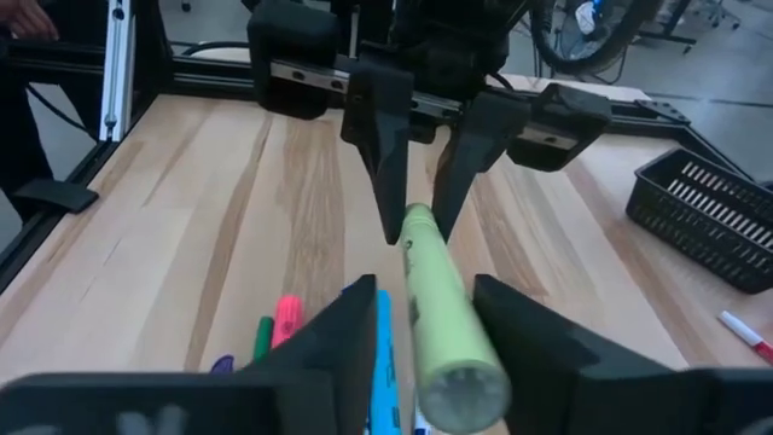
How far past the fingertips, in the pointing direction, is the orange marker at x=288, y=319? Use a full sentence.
The axial distance from the jaws to the orange marker at x=288, y=319 is 0.125m.
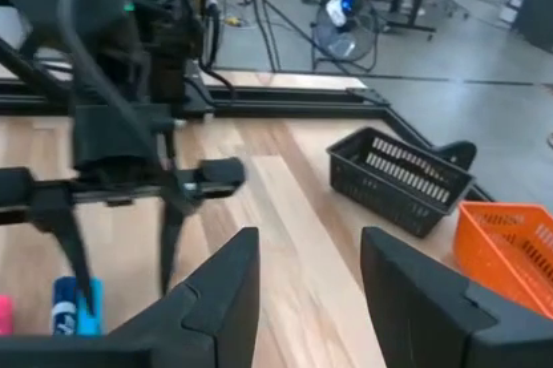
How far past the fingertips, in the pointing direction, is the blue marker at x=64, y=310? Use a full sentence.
The axial distance from the jaws to the blue marker at x=64, y=310 is 0.162m.
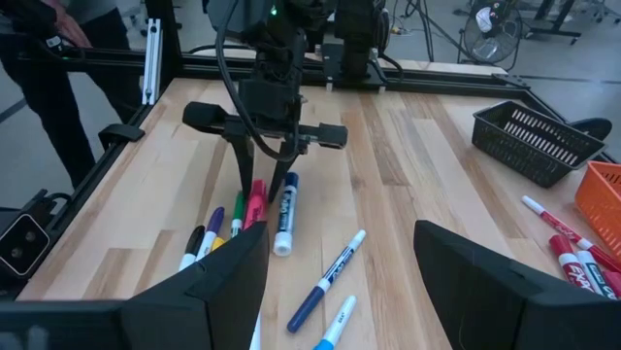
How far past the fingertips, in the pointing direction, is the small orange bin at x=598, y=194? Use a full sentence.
The axial distance from the jaws to the small orange bin at x=598, y=194 is 0.258m.
